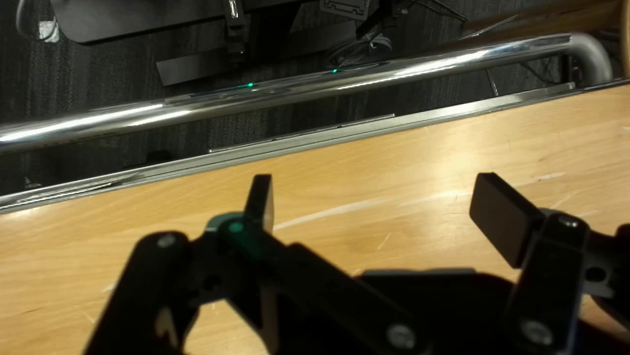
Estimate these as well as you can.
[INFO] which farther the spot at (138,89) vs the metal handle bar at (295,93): The spot at (138,89)
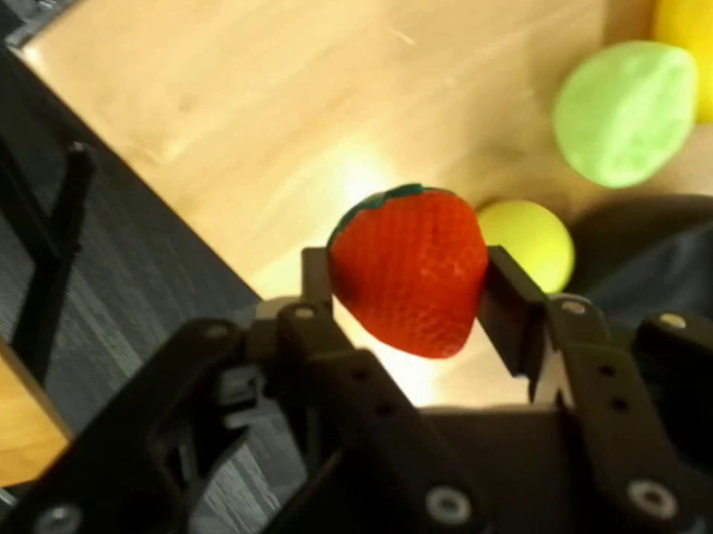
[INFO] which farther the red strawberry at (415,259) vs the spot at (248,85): The spot at (248,85)
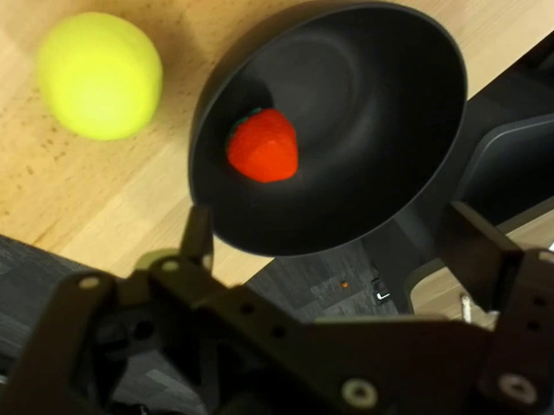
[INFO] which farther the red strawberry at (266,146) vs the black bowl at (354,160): The black bowl
